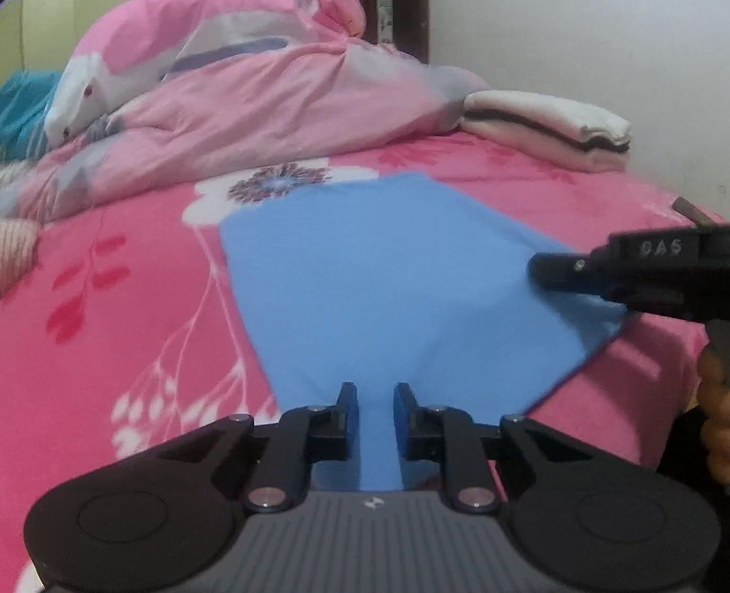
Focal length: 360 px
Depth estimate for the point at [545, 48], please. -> 116.1 cm
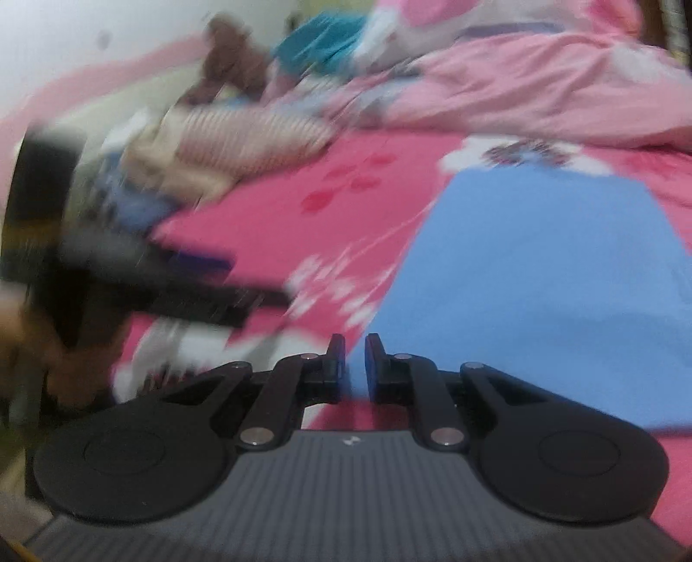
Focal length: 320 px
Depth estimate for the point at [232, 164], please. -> 56.8 cm
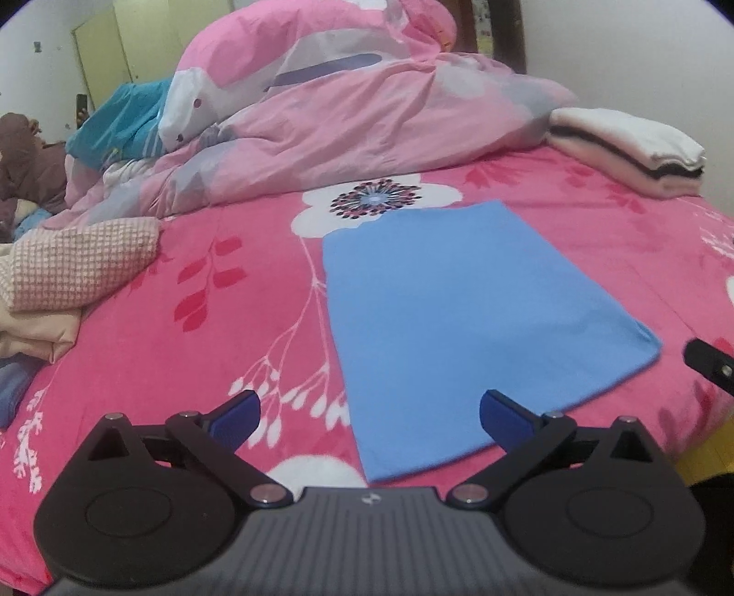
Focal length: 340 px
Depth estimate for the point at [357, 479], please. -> 19.9 cm
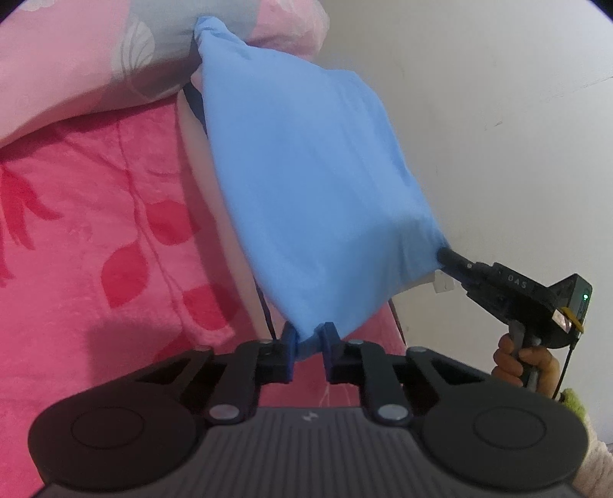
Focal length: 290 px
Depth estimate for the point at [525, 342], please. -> 24.0 cm
